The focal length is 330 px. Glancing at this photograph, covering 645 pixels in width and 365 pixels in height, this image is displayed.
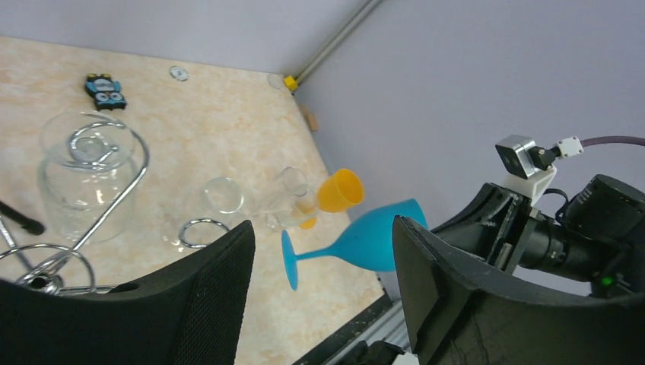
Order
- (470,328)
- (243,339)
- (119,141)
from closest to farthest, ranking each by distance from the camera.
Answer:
(470,328)
(119,141)
(243,339)

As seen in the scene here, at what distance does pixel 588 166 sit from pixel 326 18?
2.225 ft

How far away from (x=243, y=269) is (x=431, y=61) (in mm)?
784

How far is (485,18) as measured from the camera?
0.69 m

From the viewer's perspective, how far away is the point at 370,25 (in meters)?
0.87

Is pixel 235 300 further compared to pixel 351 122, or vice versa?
pixel 351 122

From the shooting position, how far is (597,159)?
2.023 feet

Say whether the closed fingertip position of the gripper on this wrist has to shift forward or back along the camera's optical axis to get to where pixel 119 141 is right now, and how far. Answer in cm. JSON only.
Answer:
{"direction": "forward", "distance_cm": 10.1}

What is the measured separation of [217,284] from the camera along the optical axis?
94 millimetres

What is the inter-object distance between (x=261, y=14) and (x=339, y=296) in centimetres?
67.4

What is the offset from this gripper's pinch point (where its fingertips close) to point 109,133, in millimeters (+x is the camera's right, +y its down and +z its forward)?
(-168, -57, 101)

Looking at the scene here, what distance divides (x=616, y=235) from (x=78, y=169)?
484 millimetres

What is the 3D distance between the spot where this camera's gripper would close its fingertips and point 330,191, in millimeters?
543

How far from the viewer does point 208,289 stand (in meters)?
0.09

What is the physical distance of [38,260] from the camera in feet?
1.46

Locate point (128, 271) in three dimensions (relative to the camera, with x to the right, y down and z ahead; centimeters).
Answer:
(-31.2, 13.9, 51.0)

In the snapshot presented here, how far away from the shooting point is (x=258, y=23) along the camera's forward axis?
762 mm

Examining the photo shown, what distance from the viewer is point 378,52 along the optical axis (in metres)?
0.87

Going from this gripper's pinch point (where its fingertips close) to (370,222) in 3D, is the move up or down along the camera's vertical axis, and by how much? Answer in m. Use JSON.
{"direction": "down", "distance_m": 0.027}

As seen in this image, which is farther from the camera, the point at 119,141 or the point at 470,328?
the point at 119,141

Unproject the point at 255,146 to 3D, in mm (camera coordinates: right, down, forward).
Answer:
(-177, -88, 800)

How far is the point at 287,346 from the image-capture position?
2.067 feet

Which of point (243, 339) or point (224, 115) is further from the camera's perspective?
point (224, 115)

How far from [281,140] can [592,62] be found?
67.6 centimetres

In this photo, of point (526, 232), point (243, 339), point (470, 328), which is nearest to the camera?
point (470, 328)

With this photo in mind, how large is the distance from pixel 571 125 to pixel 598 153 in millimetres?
69

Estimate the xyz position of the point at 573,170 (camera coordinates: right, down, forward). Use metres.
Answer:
(0.485, -0.023, 0.643)
